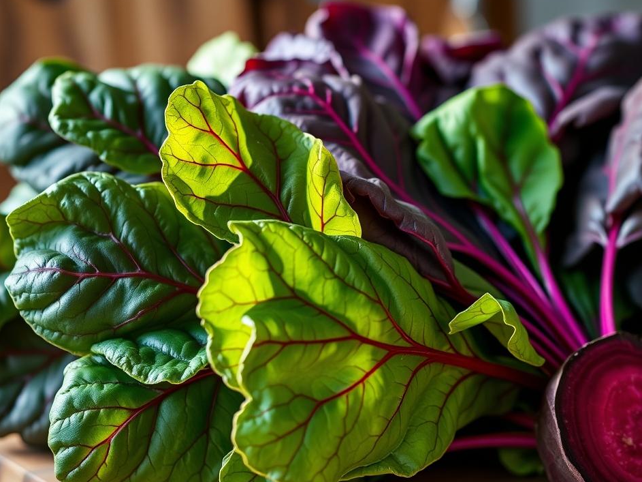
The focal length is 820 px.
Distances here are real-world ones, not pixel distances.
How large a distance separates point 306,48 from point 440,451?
0.37 meters

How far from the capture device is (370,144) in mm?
554

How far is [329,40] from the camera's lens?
0.69 m

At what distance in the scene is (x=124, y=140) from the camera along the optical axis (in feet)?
1.71

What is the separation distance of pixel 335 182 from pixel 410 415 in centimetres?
12

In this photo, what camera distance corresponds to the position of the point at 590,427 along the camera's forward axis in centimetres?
44

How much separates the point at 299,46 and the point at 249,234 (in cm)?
35

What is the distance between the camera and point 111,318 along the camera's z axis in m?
0.45

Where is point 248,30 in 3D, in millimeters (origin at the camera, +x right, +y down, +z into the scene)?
(-160, -469, 1834)

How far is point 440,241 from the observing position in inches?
17.5

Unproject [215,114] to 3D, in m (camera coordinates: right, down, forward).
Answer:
(-0.05, -0.06, 0.41)

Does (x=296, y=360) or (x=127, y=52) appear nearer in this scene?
(x=296, y=360)

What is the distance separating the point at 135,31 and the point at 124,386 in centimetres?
137

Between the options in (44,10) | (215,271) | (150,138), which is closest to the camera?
(215,271)

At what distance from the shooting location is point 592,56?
2.29 feet

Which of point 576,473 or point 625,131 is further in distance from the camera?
point 625,131

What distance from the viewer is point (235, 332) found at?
1.15ft

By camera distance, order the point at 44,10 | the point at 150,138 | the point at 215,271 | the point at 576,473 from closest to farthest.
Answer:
the point at 215,271
the point at 576,473
the point at 150,138
the point at 44,10

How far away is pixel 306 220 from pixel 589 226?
254 millimetres

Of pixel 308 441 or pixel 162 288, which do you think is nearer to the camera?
pixel 308 441

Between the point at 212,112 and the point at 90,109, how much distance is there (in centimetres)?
15

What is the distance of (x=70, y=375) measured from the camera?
44 centimetres

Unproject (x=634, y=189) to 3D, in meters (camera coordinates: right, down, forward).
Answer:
(0.21, -0.04, 0.55)
